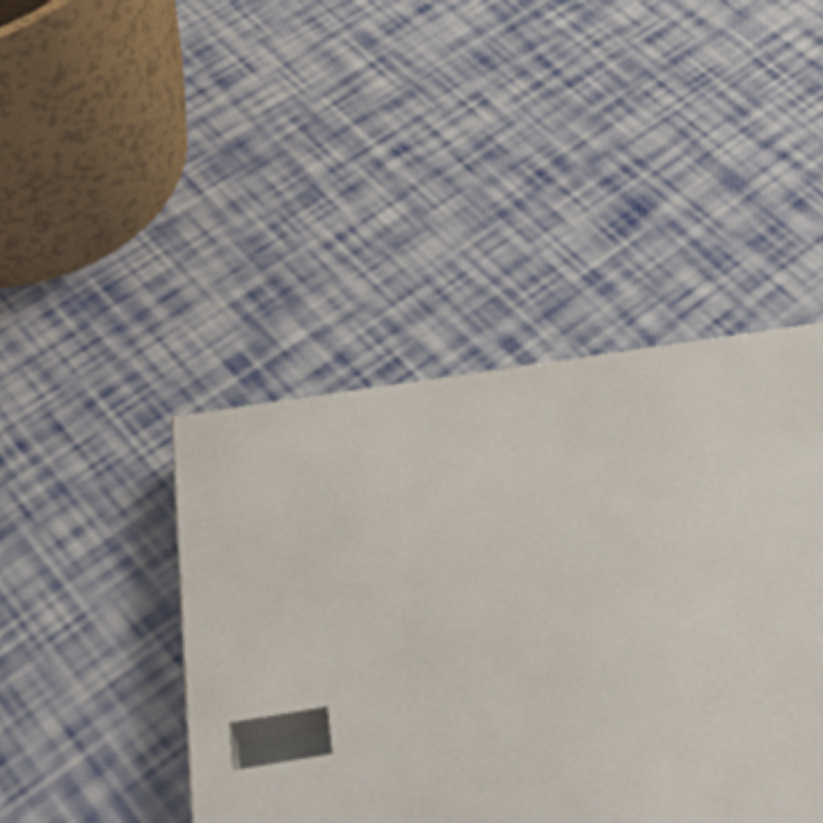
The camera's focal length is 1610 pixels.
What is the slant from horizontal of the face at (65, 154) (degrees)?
approx. 85°
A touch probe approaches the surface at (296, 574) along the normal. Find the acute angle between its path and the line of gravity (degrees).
approx. 0°
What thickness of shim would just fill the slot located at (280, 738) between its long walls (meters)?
approx. 0.01 metres
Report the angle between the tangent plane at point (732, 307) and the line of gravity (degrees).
approx. 90°
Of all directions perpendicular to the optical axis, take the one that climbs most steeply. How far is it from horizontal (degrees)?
approx. 34°
